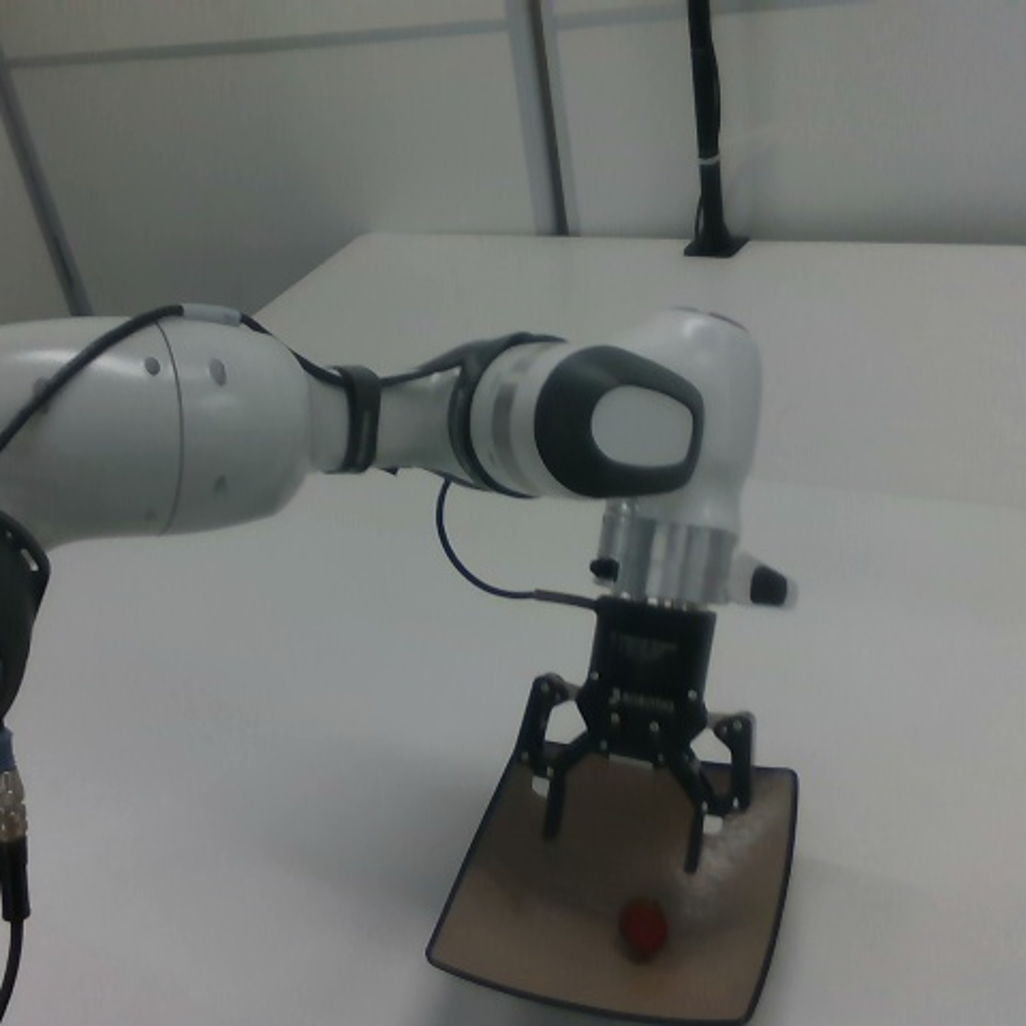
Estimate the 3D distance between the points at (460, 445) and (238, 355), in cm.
21.0
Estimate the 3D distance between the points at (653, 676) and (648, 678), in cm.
0.3
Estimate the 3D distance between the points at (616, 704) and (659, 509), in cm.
13.0
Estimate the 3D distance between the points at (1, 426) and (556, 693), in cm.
40.9
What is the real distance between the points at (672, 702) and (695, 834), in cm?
8.2
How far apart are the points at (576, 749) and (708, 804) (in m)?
0.088
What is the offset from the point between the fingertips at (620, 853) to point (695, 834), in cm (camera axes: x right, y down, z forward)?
4.3, -1.9, -2.7
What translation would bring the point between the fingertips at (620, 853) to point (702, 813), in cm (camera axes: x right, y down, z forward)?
4.6, -3.3, -2.9
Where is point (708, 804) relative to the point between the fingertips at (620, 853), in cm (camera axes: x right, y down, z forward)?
5.0, -3.8, -3.0
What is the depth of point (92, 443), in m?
0.588
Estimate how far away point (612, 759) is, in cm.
82.2
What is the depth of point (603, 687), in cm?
82.3
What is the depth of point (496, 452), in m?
0.768
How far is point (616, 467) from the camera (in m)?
0.735
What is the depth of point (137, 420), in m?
0.595
